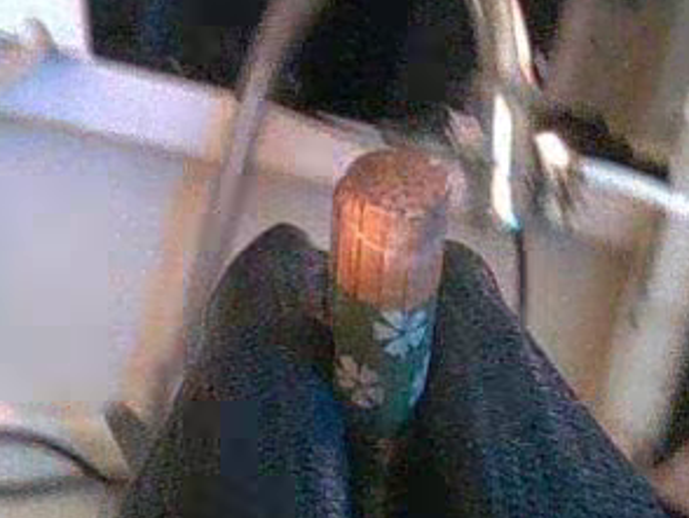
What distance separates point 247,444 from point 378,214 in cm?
1.8

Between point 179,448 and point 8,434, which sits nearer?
point 179,448

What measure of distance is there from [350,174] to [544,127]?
0.918ft

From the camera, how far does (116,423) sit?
449 millimetres

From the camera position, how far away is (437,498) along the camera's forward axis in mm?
68

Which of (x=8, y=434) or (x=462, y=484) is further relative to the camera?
(x=8, y=434)

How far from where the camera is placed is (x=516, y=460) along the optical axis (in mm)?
66

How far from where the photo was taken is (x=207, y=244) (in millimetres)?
478

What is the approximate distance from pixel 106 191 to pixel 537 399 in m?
0.457

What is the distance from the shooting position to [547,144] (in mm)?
333

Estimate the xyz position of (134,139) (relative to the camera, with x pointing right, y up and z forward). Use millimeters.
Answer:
(-110, 62, 489)

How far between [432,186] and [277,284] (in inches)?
0.77

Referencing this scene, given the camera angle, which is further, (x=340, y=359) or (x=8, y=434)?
(x=8, y=434)

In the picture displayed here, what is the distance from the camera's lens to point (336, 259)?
68mm

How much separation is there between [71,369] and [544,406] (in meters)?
0.484

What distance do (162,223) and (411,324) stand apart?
469mm

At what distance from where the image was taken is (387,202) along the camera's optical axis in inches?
2.52

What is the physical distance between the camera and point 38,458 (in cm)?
50.4

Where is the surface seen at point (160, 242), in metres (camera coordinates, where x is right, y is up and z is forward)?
(-0.104, 0.009, 0.527)

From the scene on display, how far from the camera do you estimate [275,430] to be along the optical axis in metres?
0.066

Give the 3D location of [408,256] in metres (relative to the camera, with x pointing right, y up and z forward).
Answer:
(0.004, 0.000, 0.065)
